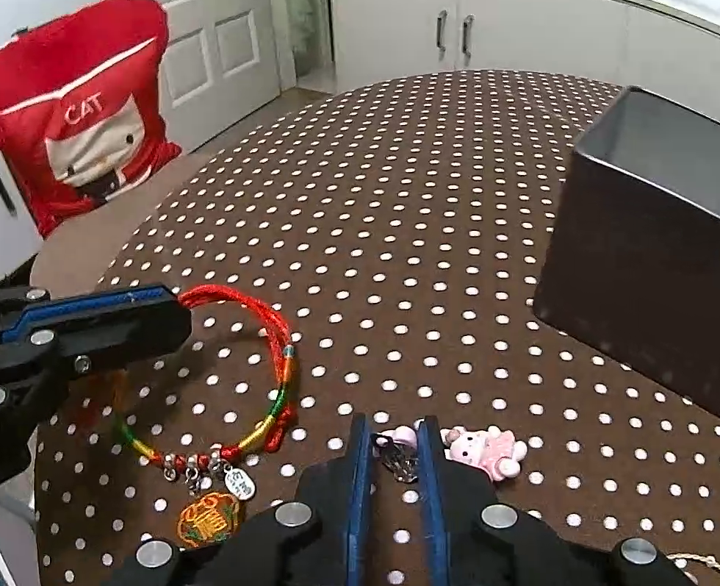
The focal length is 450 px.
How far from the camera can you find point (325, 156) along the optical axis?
24.6 centimetres

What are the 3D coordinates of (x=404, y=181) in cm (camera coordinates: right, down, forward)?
(2.2, -5.7, 22.4)

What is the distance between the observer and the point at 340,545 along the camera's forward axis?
71 mm

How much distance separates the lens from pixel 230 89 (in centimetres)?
184.0

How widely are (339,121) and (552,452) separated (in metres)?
0.235

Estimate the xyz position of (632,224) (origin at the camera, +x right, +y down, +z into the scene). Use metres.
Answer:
(0.075, -0.020, 0.109)

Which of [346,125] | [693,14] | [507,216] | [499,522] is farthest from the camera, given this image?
[693,14]

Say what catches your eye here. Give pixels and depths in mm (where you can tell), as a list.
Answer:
- red cord bracelet (281,365)
- counter (430,248): 185 mm

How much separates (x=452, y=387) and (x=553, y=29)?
914 millimetres

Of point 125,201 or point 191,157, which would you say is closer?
point 125,201

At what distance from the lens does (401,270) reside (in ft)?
0.579

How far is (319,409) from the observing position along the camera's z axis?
0.447 ft

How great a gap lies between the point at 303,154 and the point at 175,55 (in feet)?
5.474

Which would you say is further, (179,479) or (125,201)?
(125,201)

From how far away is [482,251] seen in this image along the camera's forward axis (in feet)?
0.598

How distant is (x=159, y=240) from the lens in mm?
204

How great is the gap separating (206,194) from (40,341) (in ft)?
0.491

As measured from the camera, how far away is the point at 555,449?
0.120 m
